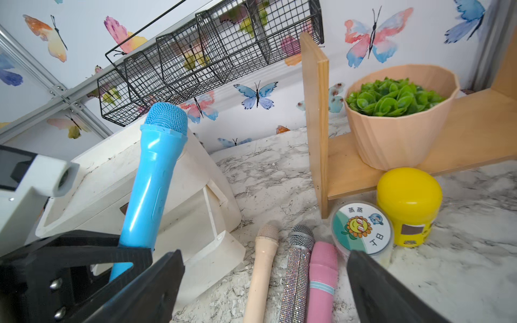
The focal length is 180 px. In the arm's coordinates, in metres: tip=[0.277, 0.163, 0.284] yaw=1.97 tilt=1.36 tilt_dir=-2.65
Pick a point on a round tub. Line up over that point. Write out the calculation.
Round tub: at (362, 226)
Spot straight below the gripper: below the picture
Offset right in the picture: about 0.085 m
Offset up in the picture: about 0.111 m
Picture right, in the arm's axes = (cos(yaw), sin(yaw)) = (cos(1.97), sin(1.97)) = (-0.389, 0.921)
Picture up, in the arm's axes = (-sin(yaw), cos(yaw)) = (-0.921, -0.389)
Move = offset right * picture right + offset up * picture up = 0.085 * (-0.389, 0.921) + 0.111 * (-0.921, -0.389) = (-0.135, 0.035) m
Goal = tip + move = (0.277, 0.163) + (-0.135, 0.035) = (0.142, 0.198) m
Length of the move = sqrt((-0.135)^2 + 0.035^2) = 0.139 m
Lined up before moving (within 0.02 m)? 0.139 >= 0.02, so no
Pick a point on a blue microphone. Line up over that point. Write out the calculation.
Blue microphone: at (153, 181)
Spot straight below the gripper: below the picture
Offset right in the picture: about -0.120 m
Offset up in the picture: about 0.092 m
Picture right, in the arm's axes = (cos(yaw), sin(yaw)) = (cos(1.97), sin(1.97)) = (-0.389, 0.921)
Picture up, in the arm's axes = (-sin(yaw), cos(yaw)) = (-0.921, -0.389)
Move = offset right * picture right + offset up * picture up = -0.120 * (-0.389, 0.921) + 0.092 * (-0.921, -0.389) = (-0.038, -0.146) m
Goal = tip + move = (0.277, 0.163) + (-0.038, -0.146) = (0.239, 0.017) m
Length of the move = sqrt((-0.038)^2 + (-0.146)^2) = 0.151 m
Lined up before moving (within 0.02 m)? 0.151 >= 0.02, so no
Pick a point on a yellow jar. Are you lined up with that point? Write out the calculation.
Yellow jar: at (408, 203)
Spot straight below the gripper: below the picture
Offset right in the picture: about 0.146 m
Offset up in the picture: about 0.113 m
Picture right, in the arm's axes = (cos(yaw), sin(yaw)) = (cos(1.97), sin(1.97)) = (-0.389, 0.921)
Picture up, in the arm's axes = (-sin(yaw), cos(yaw)) = (-0.921, -0.389)
Move = offset right * picture right + offset up * picture up = 0.146 * (-0.389, 0.921) + 0.113 * (-0.921, -0.389) = (-0.161, 0.091) m
Goal = tip + move = (0.277, 0.163) + (-0.161, 0.091) = (0.116, 0.254) m
Length of the move = sqrt((-0.161)^2 + 0.091^2) = 0.185 m
Lined up (within 0.02 m)? 0.185 >= 0.02, so no
